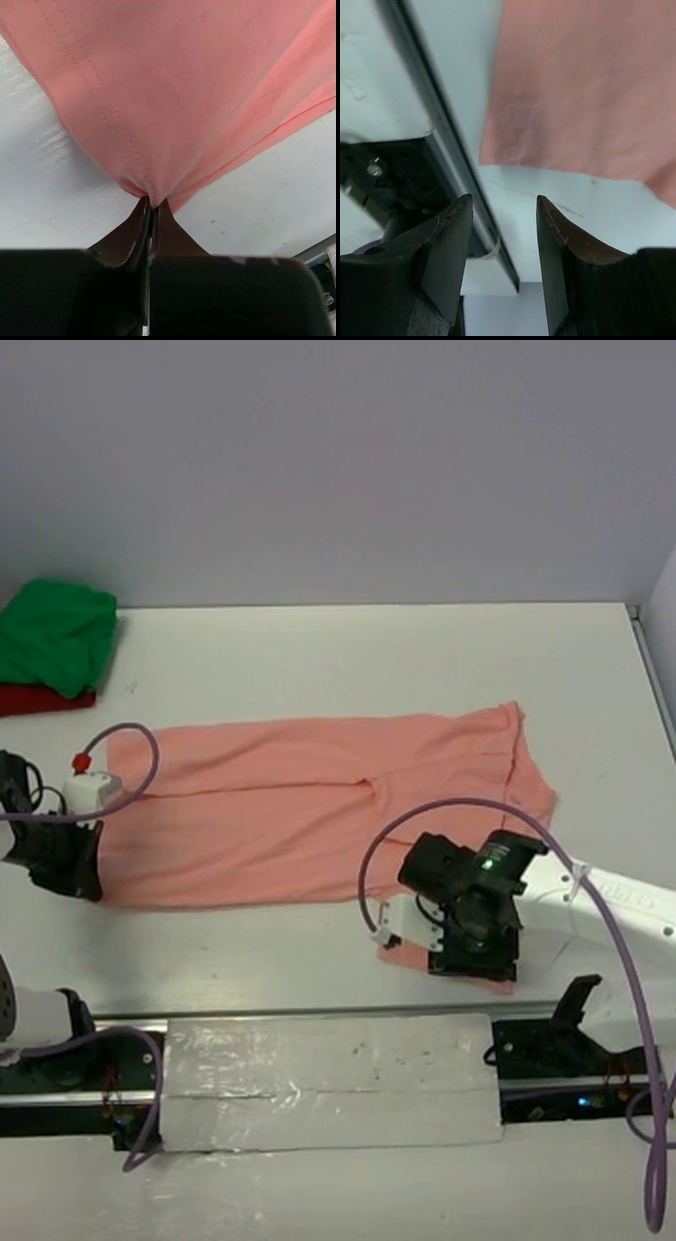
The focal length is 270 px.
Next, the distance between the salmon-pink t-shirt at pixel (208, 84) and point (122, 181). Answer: Around 2.8 inches
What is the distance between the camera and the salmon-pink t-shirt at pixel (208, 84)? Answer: Around 5.8 inches
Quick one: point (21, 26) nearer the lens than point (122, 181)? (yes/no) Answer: Yes
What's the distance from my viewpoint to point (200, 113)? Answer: Around 6.0 inches
